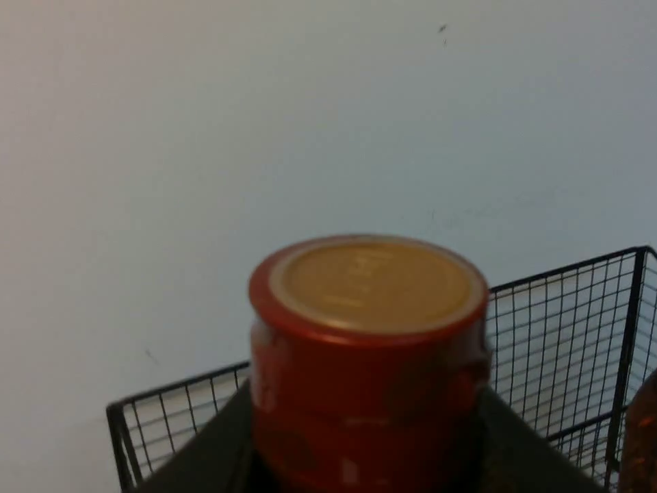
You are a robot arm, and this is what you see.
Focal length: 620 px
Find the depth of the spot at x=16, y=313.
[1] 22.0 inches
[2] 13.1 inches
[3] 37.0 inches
2
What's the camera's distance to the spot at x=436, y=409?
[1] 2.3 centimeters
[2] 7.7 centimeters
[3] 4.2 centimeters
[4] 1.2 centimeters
2
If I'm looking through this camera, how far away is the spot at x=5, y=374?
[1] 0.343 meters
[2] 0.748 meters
1
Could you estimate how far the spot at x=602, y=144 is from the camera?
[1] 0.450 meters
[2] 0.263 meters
1
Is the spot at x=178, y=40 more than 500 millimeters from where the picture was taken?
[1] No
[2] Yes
1
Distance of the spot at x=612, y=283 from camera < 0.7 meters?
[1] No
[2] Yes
2
